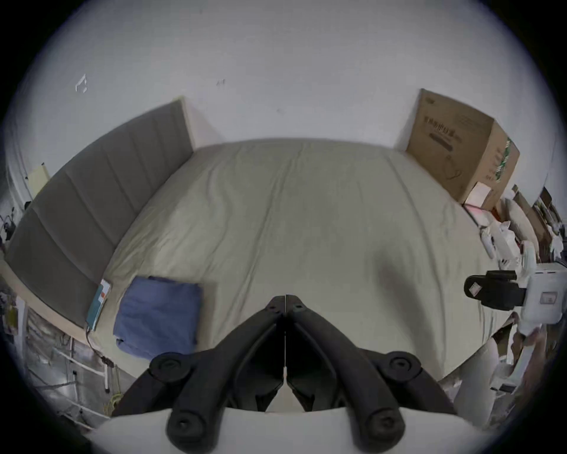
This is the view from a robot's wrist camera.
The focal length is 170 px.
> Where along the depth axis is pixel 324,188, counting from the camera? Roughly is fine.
0.55 m
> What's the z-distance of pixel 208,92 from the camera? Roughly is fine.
0.71 m
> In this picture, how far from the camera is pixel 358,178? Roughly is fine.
0.60 m
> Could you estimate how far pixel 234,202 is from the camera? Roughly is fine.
0.51 m
